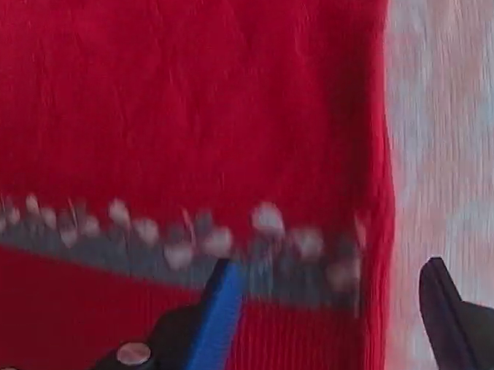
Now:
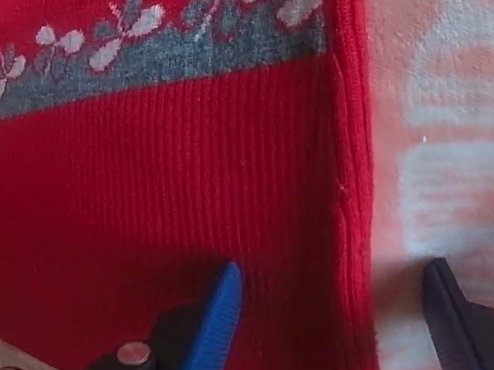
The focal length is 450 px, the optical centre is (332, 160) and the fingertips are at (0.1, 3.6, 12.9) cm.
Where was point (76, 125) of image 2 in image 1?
[148, 301]
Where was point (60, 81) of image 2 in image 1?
[136, 261]
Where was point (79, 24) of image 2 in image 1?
[152, 215]
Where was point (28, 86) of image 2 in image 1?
[103, 249]
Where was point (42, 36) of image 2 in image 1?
[115, 210]
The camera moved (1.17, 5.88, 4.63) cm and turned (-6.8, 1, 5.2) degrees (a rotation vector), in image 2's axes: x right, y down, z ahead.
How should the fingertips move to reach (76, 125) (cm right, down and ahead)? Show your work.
Same point in image 1: (148, 301)
Lens distortion: too large to triangulate
Depth ≈ 13.9 cm
Right of the camera ≈ -9.0 cm
Down from the camera ≈ -1.2 cm
Offset = (right, down, depth) − fingertips = (-9.0, -1.2, 13.9) − (0.1, 3.6, 12.9) = (-9.1, -4.8, 1.0) cm
Would closing now pinch that exact spot? no
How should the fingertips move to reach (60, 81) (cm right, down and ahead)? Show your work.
Same point in image 1: (136, 261)
Lens distortion: too large to triangulate
Depth ≈ 14.1 cm
Right of the camera ≈ -10.0 cm
Down from the camera ≈ -2.9 cm
Offset = (right, down, depth) − fingertips = (-10.0, -2.9, 14.1) − (0.1, 3.6, 12.9) = (-10.1, -6.5, 1.2) cm
Would closing now pinch that exact spot? no
